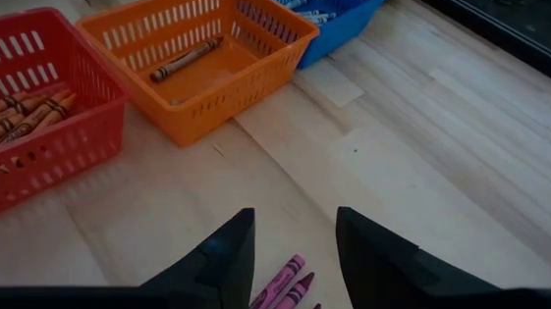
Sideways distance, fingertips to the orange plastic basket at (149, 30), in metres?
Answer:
left: 0.109 metres
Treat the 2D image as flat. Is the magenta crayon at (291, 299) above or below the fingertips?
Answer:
below
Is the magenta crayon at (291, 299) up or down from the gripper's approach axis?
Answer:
down
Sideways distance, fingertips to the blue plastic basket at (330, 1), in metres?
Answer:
right: 0.068 metres
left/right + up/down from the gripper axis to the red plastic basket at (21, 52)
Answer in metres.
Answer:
left: 0.186 metres; up: 0.051 metres
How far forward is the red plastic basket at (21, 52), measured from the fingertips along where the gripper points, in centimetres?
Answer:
about 14.0 centimetres
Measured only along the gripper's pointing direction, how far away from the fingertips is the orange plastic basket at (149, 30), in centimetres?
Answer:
about 18.9 centimetres
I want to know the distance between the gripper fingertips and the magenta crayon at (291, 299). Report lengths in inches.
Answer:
about 3.9 inches
